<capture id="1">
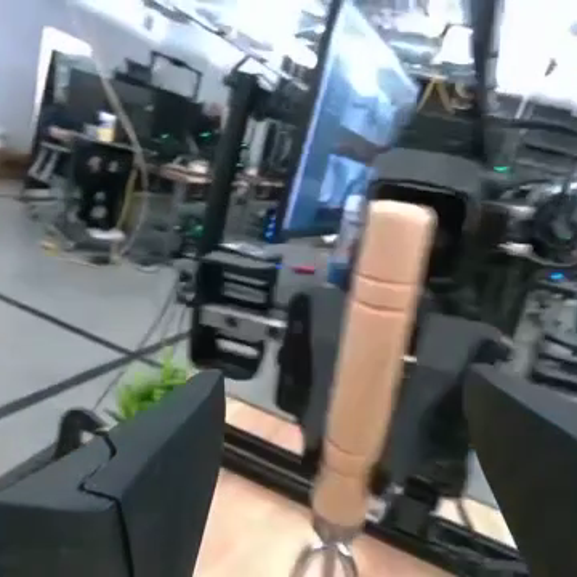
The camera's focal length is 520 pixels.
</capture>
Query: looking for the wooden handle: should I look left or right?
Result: Right.
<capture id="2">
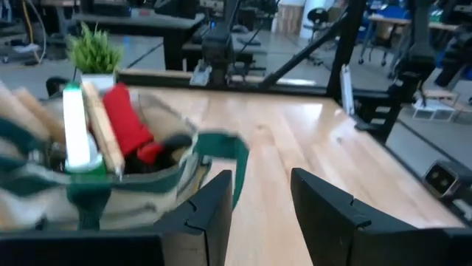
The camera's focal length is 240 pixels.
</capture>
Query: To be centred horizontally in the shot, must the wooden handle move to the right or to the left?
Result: Right.
